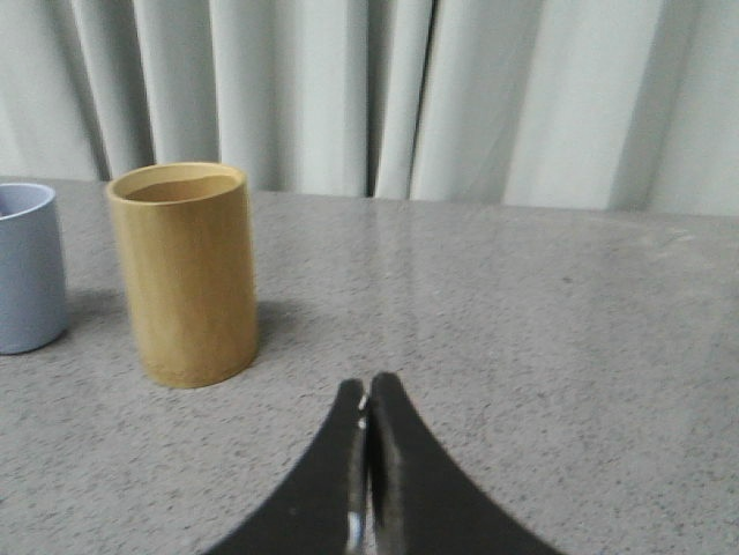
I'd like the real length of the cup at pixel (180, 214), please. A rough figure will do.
I'd put the cup at pixel (180, 214) at 15 centimetres.
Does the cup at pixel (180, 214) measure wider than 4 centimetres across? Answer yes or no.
Yes.
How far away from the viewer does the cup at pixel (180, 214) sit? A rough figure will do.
Somewhere near 32 centimetres.
